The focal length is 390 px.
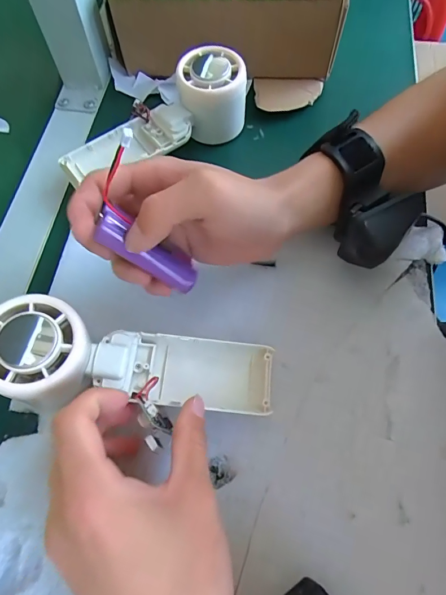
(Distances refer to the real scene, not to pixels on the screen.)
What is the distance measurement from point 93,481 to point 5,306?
0.110m

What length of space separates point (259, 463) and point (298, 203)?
15.9 centimetres

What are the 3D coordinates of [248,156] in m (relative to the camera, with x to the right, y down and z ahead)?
(0.023, -0.130, 0.354)

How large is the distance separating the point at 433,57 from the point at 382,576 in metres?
1.311

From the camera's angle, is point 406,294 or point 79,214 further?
point 406,294

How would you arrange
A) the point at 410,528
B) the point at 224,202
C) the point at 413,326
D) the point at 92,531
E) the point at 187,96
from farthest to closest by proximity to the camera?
1. the point at 187,96
2. the point at 413,326
3. the point at 410,528
4. the point at 224,202
5. the point at 92,531

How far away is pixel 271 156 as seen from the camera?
0.357m

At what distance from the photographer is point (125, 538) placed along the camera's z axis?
5.93 inches

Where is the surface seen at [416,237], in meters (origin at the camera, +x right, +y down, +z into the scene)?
(0.150, -0.046, 0.299)

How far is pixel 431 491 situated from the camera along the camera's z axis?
22.5cm

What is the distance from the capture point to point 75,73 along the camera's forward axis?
1.184 feet

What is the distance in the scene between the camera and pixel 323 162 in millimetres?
245

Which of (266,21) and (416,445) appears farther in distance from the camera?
(266,21)

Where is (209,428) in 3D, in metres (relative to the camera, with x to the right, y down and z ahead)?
(-0.009, 0.082, 0.242)

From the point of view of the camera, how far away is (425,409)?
242mm

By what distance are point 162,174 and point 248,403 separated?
0.144 meters

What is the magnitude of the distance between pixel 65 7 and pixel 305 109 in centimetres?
21.8

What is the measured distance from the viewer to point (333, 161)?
0.803ft

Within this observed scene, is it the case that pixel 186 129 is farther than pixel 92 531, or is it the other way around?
pixel 186 129

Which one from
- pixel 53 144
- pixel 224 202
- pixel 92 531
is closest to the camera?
pixel 92 531

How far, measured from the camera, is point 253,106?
356 mm

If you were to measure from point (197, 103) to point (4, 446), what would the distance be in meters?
0.280

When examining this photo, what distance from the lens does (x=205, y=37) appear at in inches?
13.41
